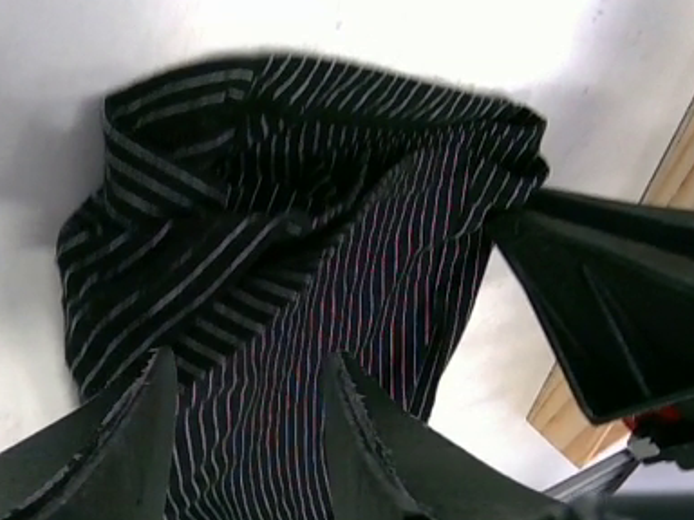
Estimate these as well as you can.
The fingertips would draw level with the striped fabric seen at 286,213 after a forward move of 3.7 cm.
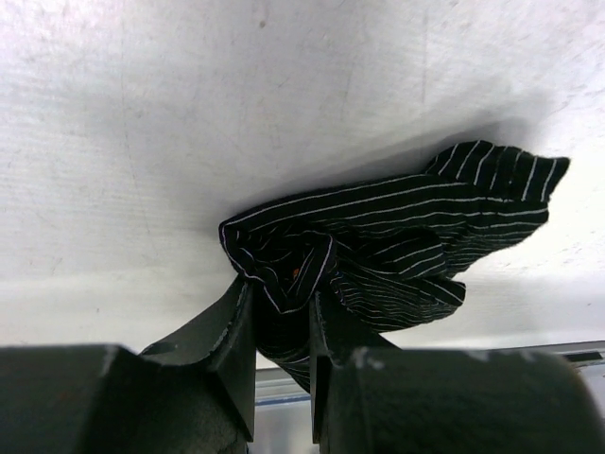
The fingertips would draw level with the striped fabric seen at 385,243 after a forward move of 0.7 cm.
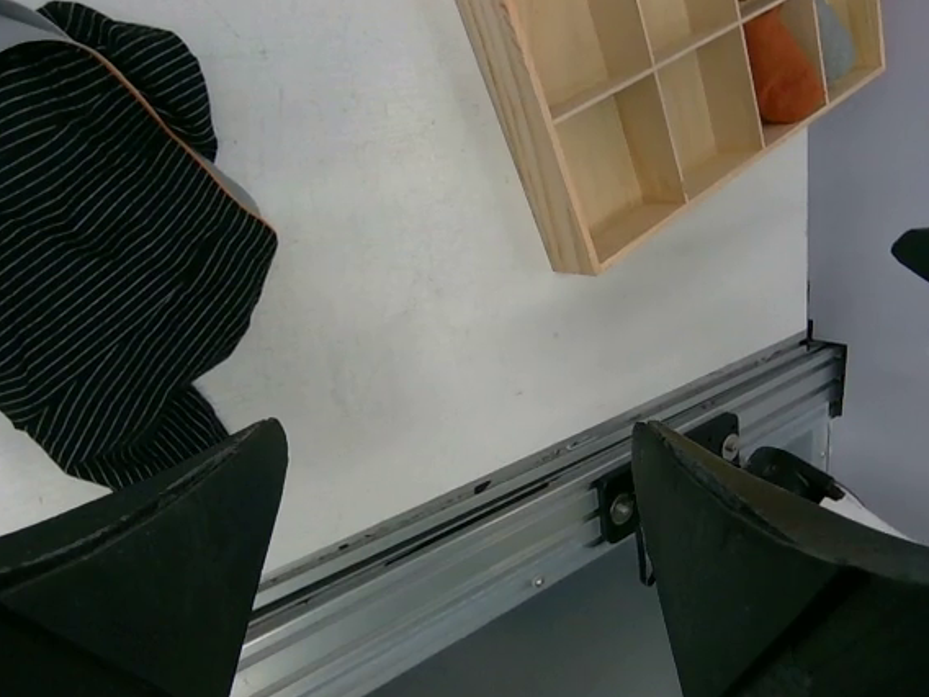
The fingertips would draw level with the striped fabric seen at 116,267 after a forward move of 15.3 cm.
